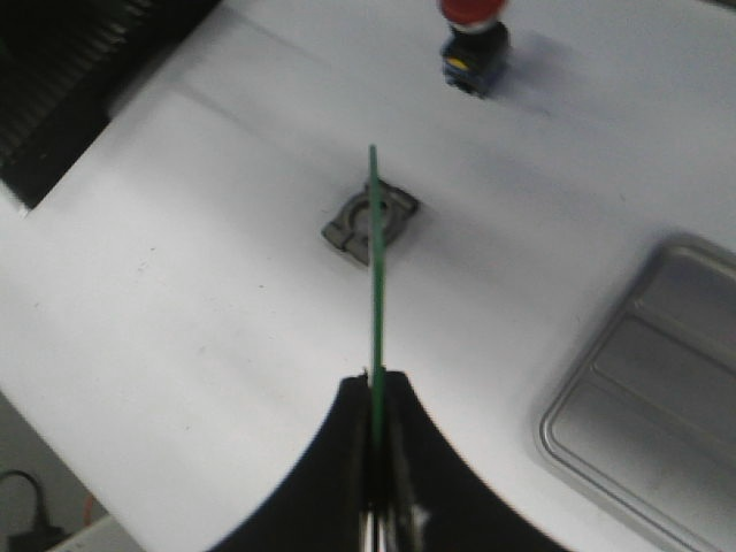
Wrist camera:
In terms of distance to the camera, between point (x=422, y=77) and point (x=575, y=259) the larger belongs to point (x=422, y=77).
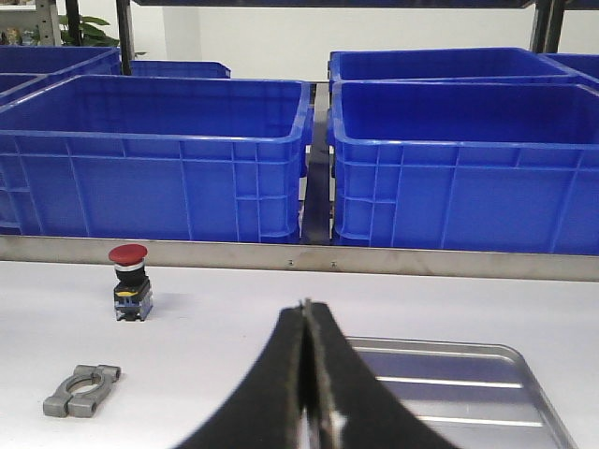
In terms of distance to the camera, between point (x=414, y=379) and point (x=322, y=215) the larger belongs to point (x=322, y=215).
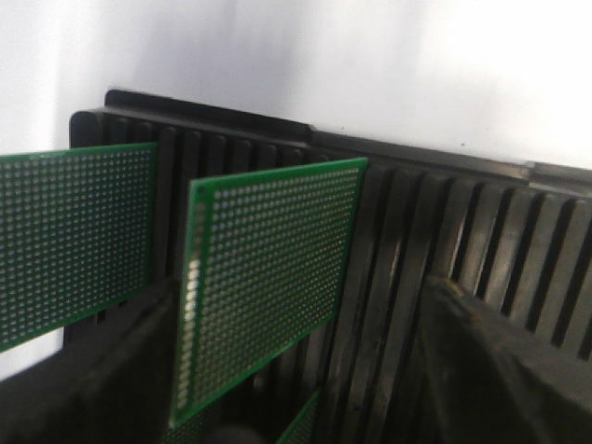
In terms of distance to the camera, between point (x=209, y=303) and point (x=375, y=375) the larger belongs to point (x=375, y=375).
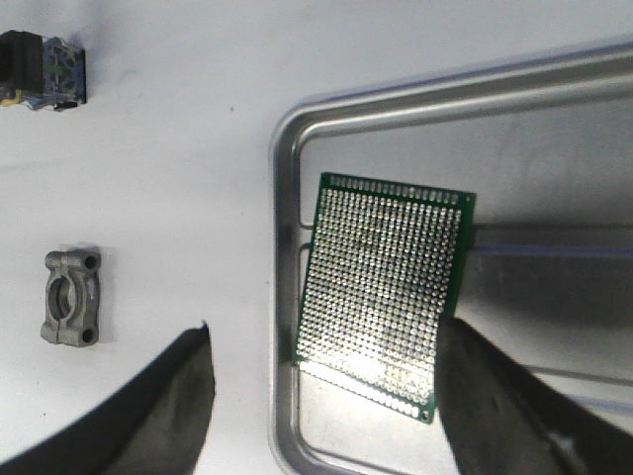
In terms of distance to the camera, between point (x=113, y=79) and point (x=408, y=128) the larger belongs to point (x=113, y=79).
